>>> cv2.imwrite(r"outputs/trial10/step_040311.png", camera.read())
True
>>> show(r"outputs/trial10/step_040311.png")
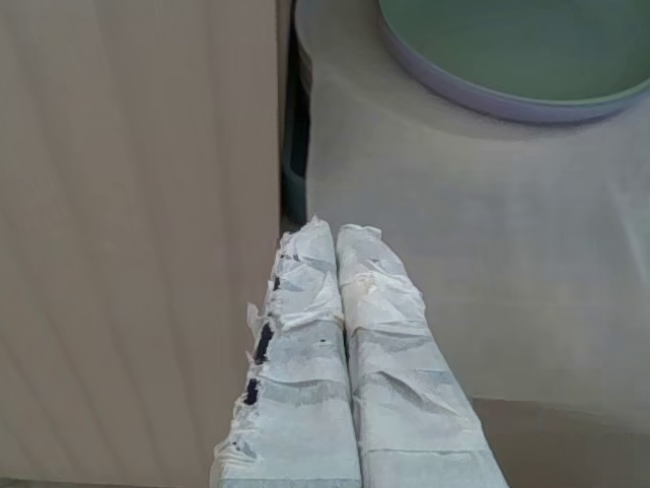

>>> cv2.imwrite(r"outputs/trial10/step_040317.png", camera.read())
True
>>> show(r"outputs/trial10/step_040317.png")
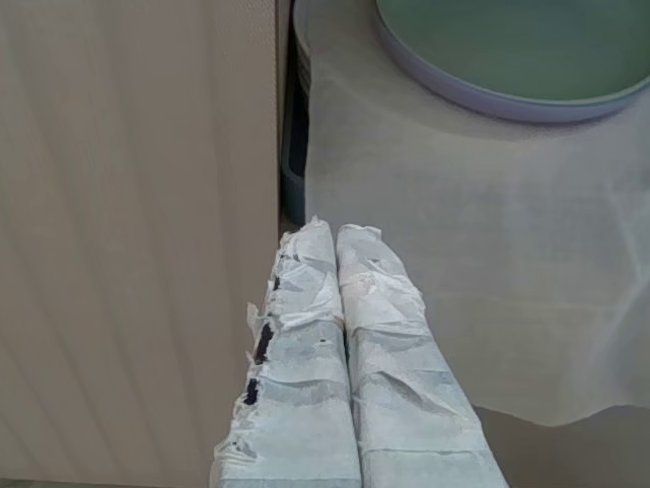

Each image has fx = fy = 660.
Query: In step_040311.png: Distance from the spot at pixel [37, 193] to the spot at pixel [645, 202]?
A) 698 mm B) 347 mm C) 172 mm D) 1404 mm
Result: B
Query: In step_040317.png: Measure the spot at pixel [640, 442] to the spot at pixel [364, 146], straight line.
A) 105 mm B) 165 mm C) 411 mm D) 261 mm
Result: C
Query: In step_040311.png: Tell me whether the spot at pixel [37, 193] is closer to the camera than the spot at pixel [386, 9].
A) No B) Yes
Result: B
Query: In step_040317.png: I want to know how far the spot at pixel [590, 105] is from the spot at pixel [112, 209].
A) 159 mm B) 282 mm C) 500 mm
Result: B
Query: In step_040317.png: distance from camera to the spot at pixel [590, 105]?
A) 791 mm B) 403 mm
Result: B
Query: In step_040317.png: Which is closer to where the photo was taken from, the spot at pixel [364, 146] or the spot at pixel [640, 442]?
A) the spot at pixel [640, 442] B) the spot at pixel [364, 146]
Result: B
